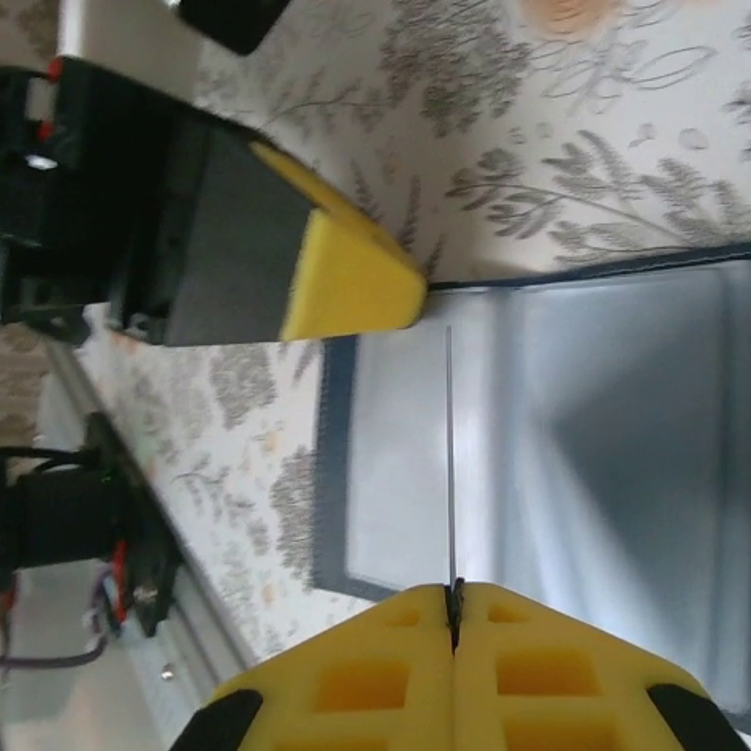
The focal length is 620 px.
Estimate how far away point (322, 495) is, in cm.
24.2
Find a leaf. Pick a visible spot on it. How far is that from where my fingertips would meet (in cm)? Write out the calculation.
Where the fingertips would meet: at (453, 615), depth ≈ 9.3 cm
Leaf: at (667, 70), depth ≈ 15.4 cm
Ahead = object depth - fingertip depth = 15.4 - 9.3 = 6.1 cm
Right of the fingertips ≈ 5.5 cm
Down from the fingertips ≈ -11.3 cm
Total distance = sqrt(ahead^2 + right^2 + down^2) = sqrt(6.1^2 + 5.5^2 + (-11.3)^2) = 14.0 cm
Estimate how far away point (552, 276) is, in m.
0.178
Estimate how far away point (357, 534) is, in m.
0.228
